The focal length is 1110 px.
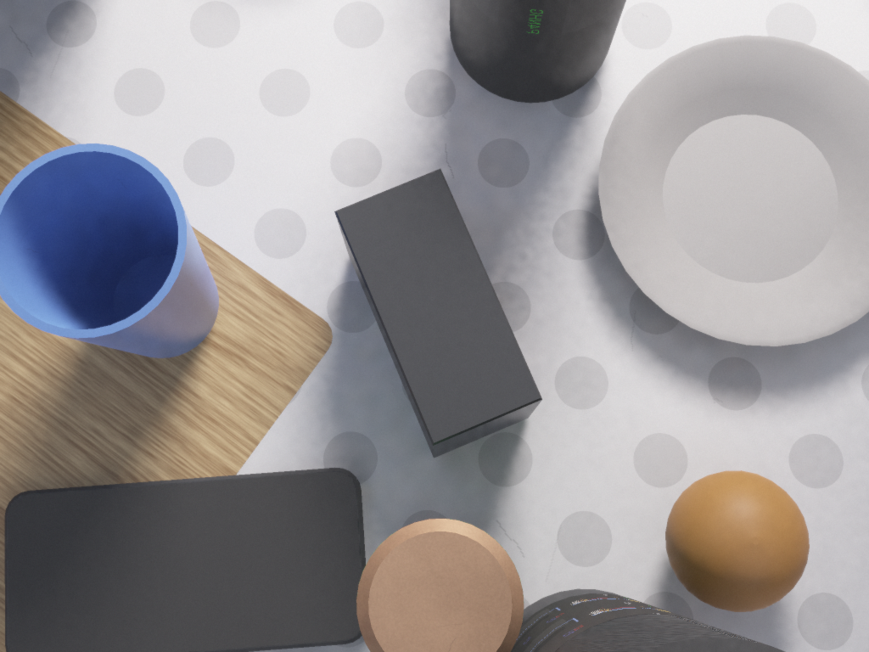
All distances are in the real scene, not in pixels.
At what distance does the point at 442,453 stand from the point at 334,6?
218 millimetres

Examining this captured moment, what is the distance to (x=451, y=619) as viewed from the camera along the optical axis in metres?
0.347

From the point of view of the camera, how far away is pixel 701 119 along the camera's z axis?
1.680 feet

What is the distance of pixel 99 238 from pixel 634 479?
251 millimetres

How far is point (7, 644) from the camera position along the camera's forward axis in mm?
468

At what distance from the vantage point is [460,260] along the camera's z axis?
43.3cm

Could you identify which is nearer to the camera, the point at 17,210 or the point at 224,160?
the point at 17,210

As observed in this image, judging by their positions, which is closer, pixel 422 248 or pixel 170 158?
pixel 422 248

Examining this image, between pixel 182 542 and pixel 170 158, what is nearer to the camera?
pixel 182 542

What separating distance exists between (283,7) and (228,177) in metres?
0.088

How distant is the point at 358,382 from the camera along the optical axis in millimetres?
496

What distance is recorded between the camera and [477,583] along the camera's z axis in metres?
0.349

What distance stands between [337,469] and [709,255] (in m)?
0.192

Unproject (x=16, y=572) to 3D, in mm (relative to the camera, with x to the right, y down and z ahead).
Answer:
(-178, 105, 473)

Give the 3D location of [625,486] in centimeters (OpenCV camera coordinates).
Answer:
(8.4, 7.0, 48.7)

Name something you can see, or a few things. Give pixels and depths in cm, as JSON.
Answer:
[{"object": "cup", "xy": [104, 253], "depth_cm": 47.6}, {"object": "ball", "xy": [737, 541], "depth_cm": 42.8}]

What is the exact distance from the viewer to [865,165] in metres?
0.502

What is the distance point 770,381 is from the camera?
49.5 centimetres
